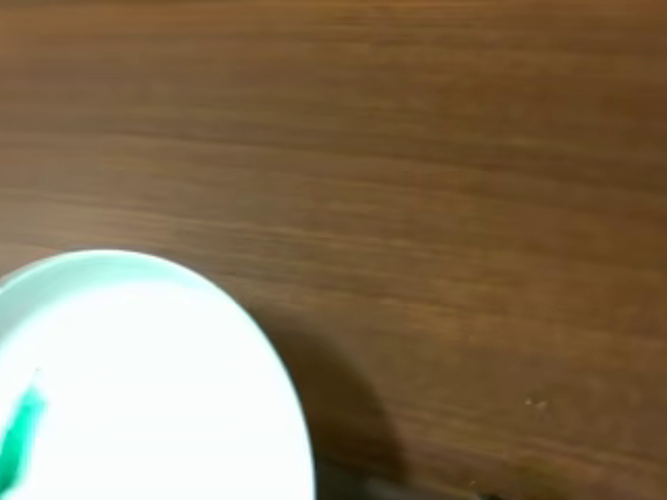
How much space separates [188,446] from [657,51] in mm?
257

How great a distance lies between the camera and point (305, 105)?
1.084 ft

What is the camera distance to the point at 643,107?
0.991 ft

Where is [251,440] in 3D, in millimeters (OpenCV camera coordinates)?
(-32, 73, 253)

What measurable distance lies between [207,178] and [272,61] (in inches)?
2.83

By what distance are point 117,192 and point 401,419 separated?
175mm

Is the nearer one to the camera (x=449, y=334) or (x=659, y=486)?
(x=659, y=486)

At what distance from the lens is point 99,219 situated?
0.32 meters

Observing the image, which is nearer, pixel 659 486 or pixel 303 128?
pixel 659 486

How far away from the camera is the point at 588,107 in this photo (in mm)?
306

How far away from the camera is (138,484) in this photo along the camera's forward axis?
0.834ft

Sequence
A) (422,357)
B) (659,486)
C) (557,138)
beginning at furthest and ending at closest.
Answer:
1. (557,138)
2. (422,357)
3. (659,486)

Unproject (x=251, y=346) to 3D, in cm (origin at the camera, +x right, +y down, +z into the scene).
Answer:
(-3.3, 3.8, 26.3)

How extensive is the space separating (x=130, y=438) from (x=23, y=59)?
0.803 ft

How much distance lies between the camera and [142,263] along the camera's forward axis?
0.26m

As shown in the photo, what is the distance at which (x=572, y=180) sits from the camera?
292mm

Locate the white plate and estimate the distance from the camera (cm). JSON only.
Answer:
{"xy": [121, 446], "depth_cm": 26.2}

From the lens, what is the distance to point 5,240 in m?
0.32
